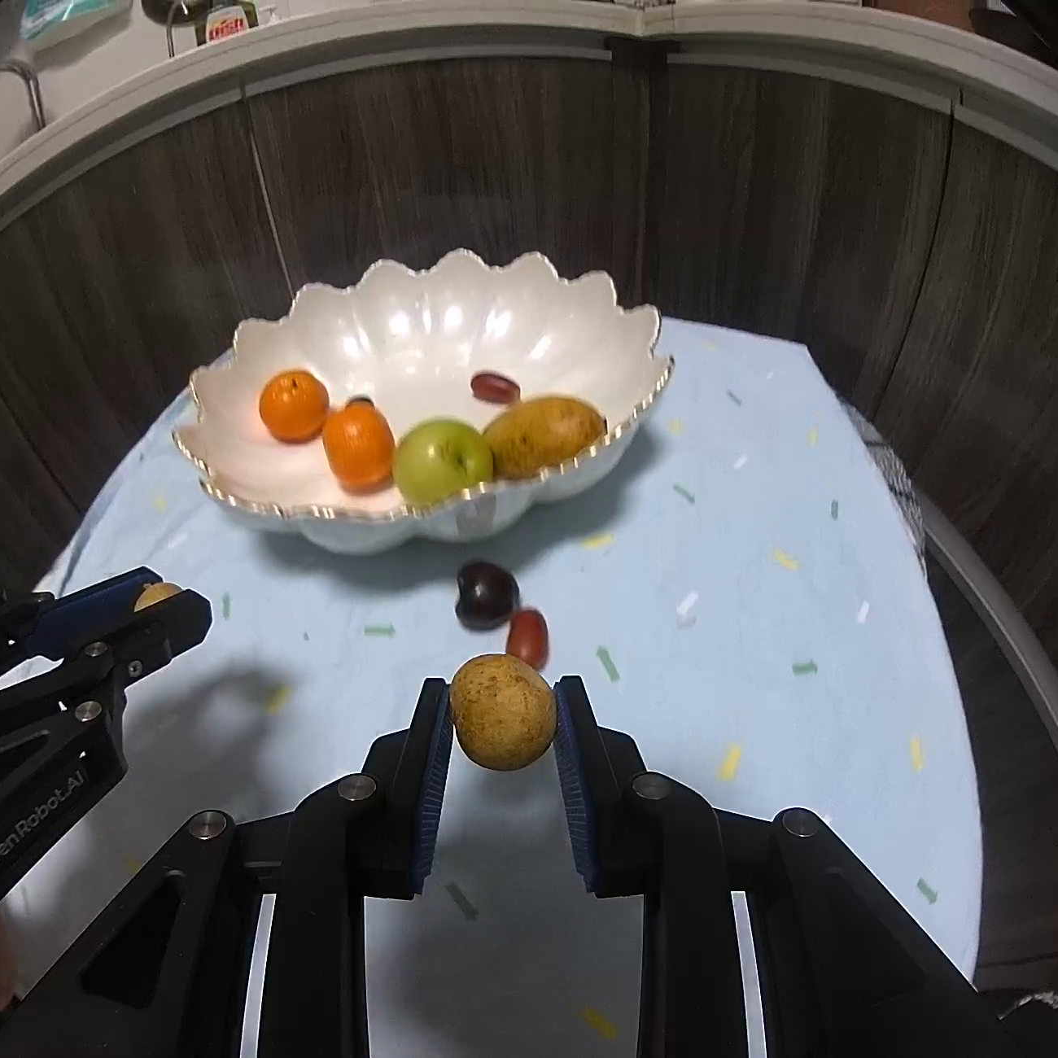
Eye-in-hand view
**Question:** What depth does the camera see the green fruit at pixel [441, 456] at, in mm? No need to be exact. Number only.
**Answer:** 218

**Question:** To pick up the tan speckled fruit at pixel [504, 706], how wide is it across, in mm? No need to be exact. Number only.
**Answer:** 22

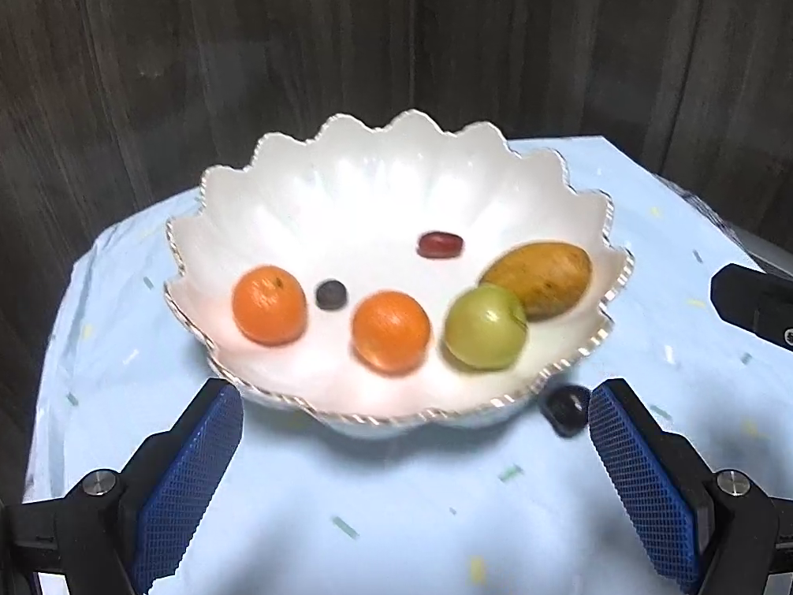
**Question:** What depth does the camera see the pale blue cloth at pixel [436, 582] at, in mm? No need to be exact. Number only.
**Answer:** 183

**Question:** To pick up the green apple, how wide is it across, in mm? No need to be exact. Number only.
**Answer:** 45

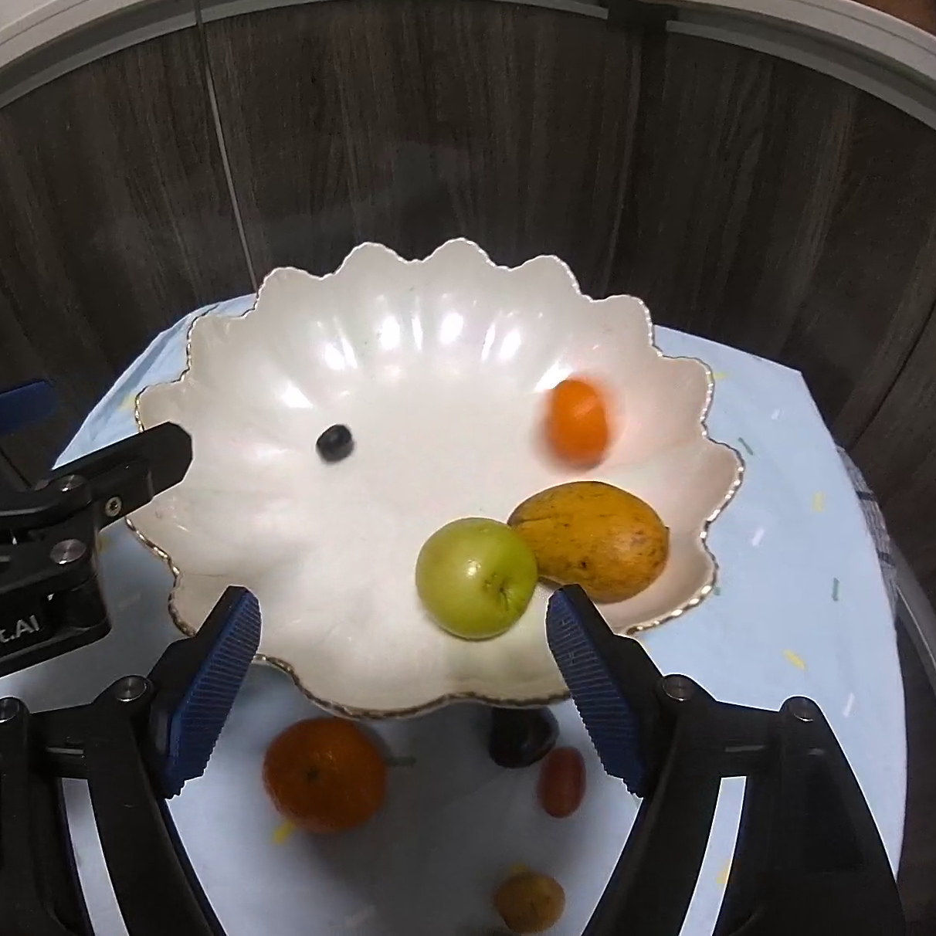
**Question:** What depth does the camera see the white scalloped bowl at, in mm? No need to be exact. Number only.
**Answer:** 297

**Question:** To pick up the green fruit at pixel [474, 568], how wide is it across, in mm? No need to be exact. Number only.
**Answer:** 45

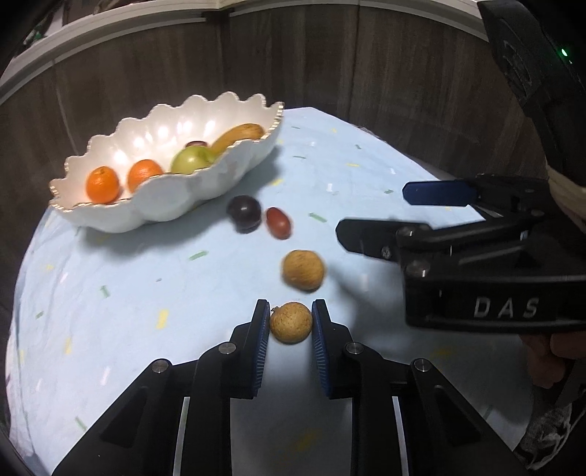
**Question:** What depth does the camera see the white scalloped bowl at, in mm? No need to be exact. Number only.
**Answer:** 270

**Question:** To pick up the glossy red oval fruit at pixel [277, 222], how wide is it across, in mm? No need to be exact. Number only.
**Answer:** 17

